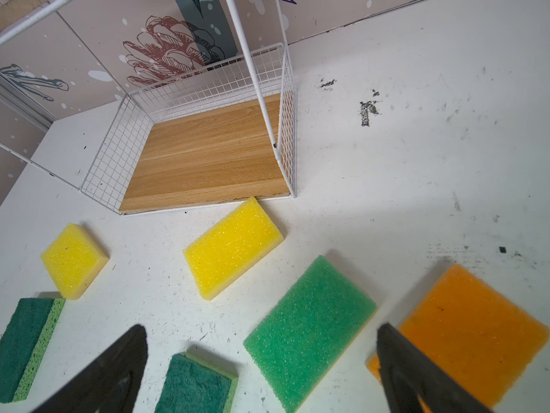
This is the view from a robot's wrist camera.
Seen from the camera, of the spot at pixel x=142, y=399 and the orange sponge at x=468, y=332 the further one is the spot at pixel x=142, y=399.
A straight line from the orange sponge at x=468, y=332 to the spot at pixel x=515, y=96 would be 0.270 m long.
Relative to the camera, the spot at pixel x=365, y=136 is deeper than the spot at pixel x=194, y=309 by 0.045 m.
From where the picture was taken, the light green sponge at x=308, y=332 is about 0.220 m away.
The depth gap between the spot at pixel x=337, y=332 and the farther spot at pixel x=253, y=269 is 0.068 m.
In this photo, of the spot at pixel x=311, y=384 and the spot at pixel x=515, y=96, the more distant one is the spot at pixel x=515, y=96.
